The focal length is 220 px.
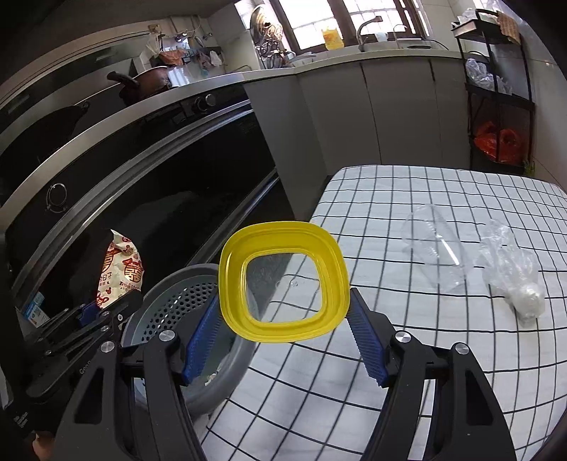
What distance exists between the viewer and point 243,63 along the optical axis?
3.603 ft

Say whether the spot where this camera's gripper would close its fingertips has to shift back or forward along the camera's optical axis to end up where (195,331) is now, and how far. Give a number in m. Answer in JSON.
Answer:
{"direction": "back", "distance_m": 0.052}

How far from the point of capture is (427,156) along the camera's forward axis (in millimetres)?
920

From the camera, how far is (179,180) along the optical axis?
1.572ft

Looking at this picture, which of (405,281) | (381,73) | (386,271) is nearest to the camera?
(405,281)

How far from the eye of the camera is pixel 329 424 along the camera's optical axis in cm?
14.9

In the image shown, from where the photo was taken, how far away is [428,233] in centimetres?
28.1

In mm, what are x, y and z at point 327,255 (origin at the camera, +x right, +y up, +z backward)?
(26, -8, -129)

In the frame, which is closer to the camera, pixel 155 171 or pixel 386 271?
pixel 386 271

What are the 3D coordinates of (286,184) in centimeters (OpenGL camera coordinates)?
(0.9, 24.8, -91.7)

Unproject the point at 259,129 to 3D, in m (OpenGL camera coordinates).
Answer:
(-0.093, 0.416, -0.724)

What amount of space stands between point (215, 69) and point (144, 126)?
1.166 metres

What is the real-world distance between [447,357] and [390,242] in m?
0.257

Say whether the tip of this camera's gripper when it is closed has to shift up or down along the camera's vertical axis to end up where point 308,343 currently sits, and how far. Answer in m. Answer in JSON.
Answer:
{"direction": "down", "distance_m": 0.077}

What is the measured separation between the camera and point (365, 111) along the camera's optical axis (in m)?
0.927

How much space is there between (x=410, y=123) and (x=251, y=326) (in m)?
1.182

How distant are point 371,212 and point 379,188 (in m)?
0.088

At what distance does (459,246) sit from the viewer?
0.785 feet

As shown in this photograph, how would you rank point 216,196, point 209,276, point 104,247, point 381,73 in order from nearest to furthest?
point 104,247, point 209,276, point 216,196, point 381,73

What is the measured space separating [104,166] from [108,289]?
1.066ft

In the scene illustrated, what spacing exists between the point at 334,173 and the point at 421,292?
118.0 cm

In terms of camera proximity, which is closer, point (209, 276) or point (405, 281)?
point (405, 281)

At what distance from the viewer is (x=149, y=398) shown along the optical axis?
0.133ft

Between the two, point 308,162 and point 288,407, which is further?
point 308,162

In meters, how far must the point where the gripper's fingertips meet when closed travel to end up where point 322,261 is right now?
0.033

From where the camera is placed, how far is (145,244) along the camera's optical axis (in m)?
0.419

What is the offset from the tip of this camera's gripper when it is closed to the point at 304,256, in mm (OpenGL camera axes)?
(29, 15, -206)
